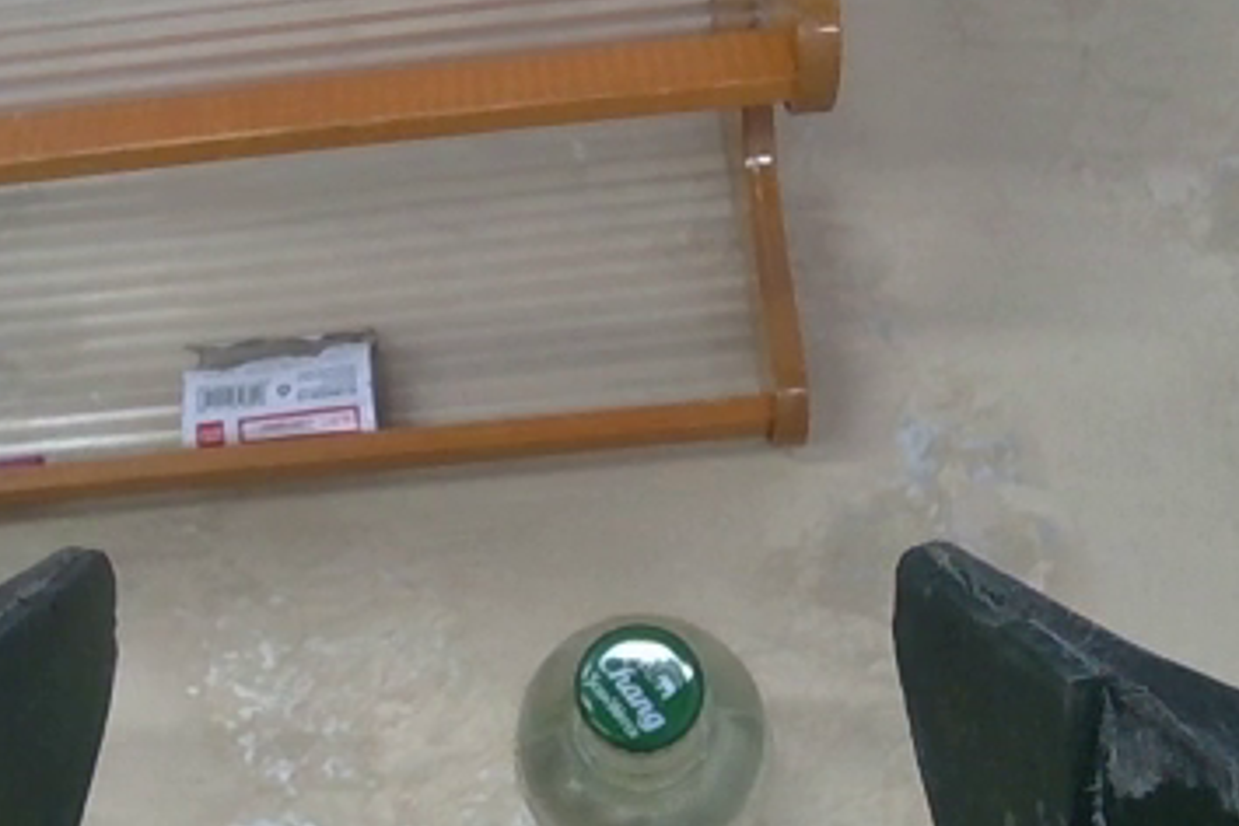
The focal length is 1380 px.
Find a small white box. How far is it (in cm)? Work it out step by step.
Position in the image: (253, 390)
Edge pixels: (182, 399), (374, 380)
Size in the image = sqrt((374 - 182)**2 + (399 - 380)**2) = 193 px
Actual size ~ 6.9 cm
Distance from the camera = focal length * actual size / size in the image = 1380 * 6.9 / 193 = 49.3 cm
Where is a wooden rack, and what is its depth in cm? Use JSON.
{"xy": [554, 5], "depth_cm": 56.8}
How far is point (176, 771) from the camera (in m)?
0.458
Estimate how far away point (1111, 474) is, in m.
0.469
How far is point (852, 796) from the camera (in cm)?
43.5
